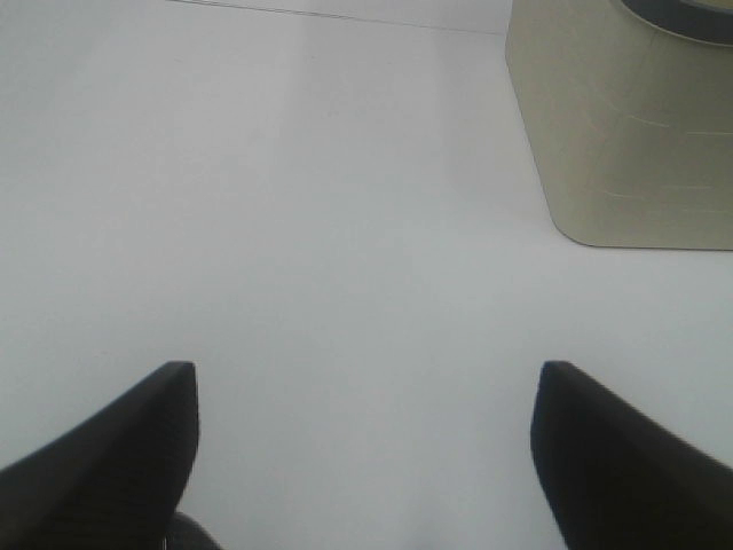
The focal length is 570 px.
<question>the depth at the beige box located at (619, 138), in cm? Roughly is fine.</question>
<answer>~38 cm</answer>
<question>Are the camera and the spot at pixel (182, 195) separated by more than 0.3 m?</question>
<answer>Yes</answer>
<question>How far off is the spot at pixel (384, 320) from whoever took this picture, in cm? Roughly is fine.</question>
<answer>~41 cm</answer>
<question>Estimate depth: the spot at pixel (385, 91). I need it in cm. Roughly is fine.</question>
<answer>~59 cm</answer>
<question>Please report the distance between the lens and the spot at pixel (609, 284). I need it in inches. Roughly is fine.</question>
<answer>~17 in</answer>
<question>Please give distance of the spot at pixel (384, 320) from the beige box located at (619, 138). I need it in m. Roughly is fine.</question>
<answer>~0.20 m</answer>
